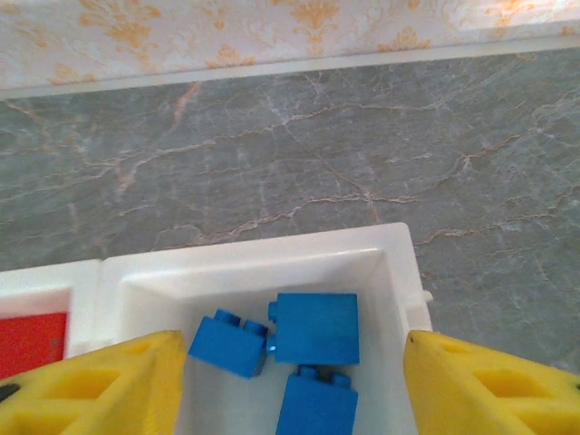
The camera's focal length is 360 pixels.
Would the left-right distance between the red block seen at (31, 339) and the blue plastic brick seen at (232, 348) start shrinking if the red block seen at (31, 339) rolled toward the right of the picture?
Yes.
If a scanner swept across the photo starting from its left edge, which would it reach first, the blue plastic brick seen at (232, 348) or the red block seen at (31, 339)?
The red block.
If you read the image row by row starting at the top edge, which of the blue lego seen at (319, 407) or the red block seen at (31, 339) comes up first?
The red block.
